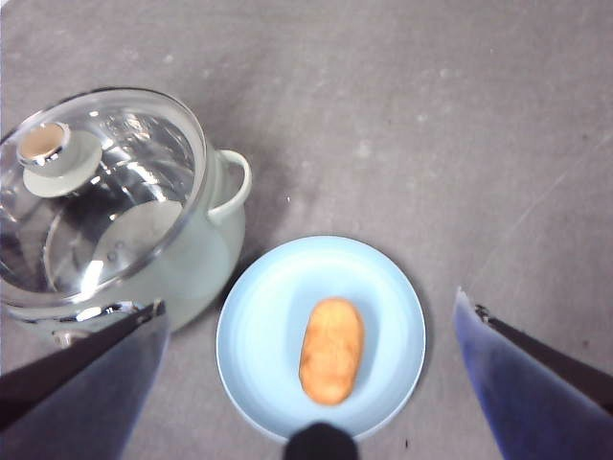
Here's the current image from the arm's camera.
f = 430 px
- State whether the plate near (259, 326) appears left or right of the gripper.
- Left.
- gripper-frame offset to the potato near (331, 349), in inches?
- Right: 0.6 inches, then down: 6.2 inches, then forward: 7.5 inches.
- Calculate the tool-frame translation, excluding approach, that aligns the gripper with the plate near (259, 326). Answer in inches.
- Left: 2.2 inches, then down: 7.1 inches.
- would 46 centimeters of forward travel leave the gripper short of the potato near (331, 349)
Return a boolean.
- False
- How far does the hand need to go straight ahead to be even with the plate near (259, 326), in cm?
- 26.0 centimeters.
